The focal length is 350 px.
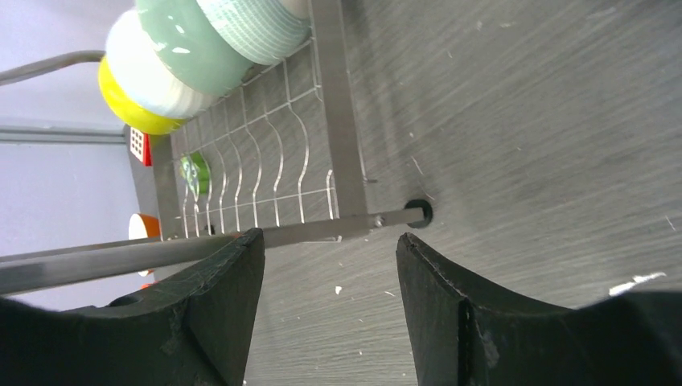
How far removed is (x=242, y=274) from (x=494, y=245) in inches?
7.20

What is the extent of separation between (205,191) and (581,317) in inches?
21.72

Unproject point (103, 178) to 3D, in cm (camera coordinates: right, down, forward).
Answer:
(-57.1, -4.7, 84.3)

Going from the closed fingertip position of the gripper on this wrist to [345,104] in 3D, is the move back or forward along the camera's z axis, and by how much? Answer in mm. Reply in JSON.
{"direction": "forward", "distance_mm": 78}

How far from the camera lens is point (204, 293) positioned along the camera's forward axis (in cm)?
8.2

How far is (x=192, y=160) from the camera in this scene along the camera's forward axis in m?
0.530

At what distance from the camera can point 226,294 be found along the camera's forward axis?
0.317 feet

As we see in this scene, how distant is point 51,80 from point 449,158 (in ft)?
2.560

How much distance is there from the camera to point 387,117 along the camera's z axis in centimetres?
28.7

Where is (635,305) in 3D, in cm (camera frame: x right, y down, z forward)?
(3.1, 1.1, 3.5)

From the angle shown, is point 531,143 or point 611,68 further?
point 531,143

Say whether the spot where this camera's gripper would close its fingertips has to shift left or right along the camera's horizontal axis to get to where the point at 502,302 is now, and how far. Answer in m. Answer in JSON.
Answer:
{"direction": "right", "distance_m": 0.038}

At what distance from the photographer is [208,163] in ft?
1.733

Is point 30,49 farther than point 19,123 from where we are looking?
No

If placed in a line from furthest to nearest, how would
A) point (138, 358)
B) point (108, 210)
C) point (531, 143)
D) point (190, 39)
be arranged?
1. point (108, 210)
2. point (190, 39)
3. point (531, 143)
4. point (138, 358)

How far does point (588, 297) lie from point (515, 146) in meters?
0.097

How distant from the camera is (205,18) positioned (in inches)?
10.27

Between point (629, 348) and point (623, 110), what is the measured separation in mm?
197

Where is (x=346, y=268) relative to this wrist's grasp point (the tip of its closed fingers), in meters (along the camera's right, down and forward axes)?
(0.012, 0.051, 0.188)

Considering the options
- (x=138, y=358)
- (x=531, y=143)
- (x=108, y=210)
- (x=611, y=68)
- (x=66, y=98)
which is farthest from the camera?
(x=108, y=210)

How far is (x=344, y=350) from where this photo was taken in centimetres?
34.8

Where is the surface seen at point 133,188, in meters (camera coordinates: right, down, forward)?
(-0.518, -0.023, 0.878)

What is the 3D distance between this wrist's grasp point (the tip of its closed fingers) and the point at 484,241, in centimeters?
13.8

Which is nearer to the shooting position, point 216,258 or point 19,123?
point 216,258

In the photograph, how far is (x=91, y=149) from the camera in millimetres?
848

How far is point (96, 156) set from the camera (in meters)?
0.850

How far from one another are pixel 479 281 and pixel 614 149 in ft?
0.501
